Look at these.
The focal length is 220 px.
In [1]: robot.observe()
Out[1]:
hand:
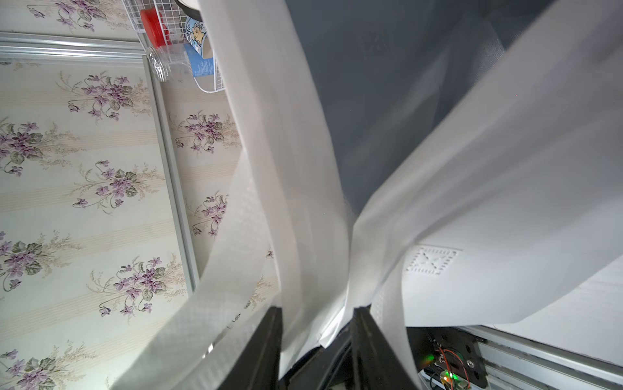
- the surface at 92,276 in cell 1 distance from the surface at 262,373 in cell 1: 25.3 inches
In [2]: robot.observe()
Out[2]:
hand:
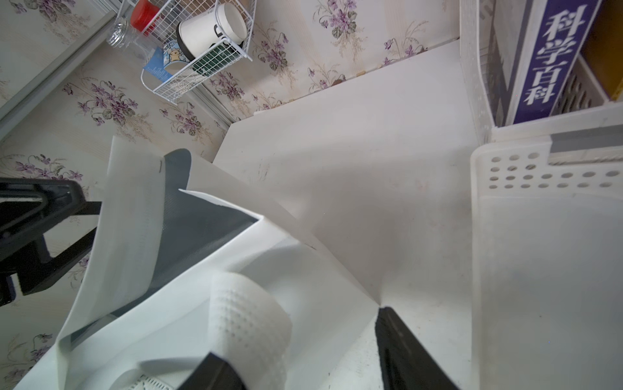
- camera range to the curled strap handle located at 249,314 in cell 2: 3.0 inches
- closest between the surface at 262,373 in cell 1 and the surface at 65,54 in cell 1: the surface at 262,373 in cell 1
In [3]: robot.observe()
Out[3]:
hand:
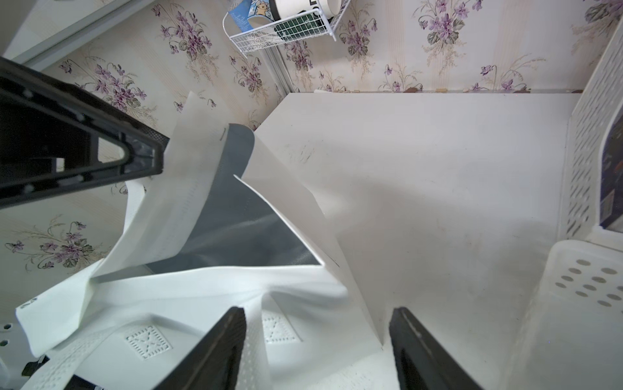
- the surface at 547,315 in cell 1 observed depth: 9.6 inches
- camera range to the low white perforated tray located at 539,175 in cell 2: 9.6 inches
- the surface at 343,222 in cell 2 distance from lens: 14.9 inches
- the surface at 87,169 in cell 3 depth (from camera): 3.7 inches
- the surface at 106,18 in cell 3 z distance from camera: 17.9 inches
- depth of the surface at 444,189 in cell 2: 12.6 inches
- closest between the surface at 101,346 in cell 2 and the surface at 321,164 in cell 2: the surface at 101,346 in cell 2
